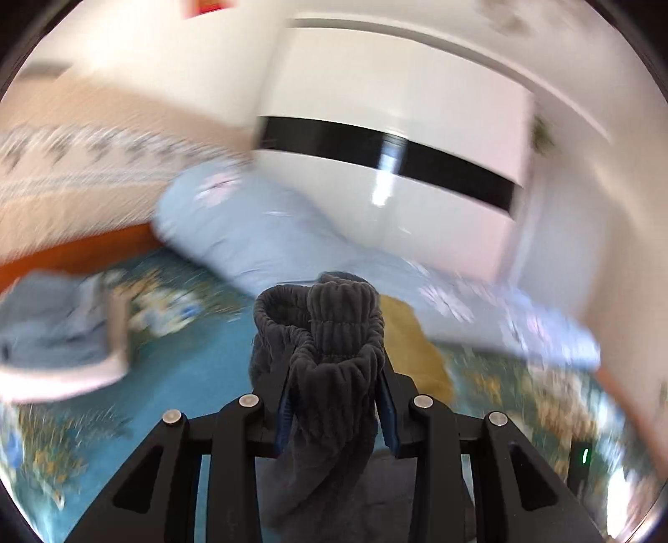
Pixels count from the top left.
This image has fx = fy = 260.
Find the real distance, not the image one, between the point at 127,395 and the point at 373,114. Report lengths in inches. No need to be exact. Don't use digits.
seventy-eight inches
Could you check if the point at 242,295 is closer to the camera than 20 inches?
no
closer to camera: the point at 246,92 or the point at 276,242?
the point at 276,242
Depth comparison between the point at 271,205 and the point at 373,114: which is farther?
the point at 373,114
